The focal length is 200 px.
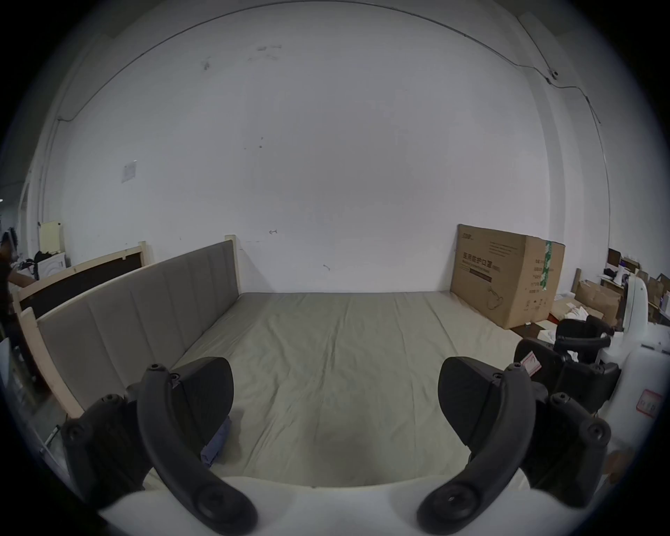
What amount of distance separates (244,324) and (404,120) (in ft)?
4.939

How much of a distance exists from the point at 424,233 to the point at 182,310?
4.504 feet

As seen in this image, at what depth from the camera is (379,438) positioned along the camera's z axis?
0.350 metres

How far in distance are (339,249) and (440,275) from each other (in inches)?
29.41

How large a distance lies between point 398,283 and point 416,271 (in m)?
0.149

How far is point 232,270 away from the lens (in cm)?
108.4

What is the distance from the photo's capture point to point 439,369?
567mm

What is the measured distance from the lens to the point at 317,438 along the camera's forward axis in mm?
354

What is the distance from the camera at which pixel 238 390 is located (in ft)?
1.546

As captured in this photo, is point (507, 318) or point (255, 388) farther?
point (507, 318)

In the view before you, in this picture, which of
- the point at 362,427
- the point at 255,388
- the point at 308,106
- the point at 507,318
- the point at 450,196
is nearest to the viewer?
the point at 362,427

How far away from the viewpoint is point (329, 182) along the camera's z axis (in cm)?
109.9

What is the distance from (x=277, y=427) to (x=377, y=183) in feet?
4.042

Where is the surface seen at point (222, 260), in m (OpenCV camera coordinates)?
(-0.607, -0.047, 0.962)

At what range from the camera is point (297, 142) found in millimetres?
1022

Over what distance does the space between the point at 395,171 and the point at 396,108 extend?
45.6 cm

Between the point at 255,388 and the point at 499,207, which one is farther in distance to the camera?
the point at 499,207

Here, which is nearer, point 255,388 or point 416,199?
point 255,388

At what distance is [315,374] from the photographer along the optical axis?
1.886ft

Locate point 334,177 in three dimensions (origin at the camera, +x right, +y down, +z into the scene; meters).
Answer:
(-0.007, -0.542, 1.091)

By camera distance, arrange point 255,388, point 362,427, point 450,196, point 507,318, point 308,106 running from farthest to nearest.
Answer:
point 450,196 > point 308,106 > point 507,318 > point 255,388 > point 362,427

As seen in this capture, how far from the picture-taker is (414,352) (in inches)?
26.37

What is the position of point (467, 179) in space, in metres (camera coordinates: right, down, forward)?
(0.927, -0.627, 1.106)
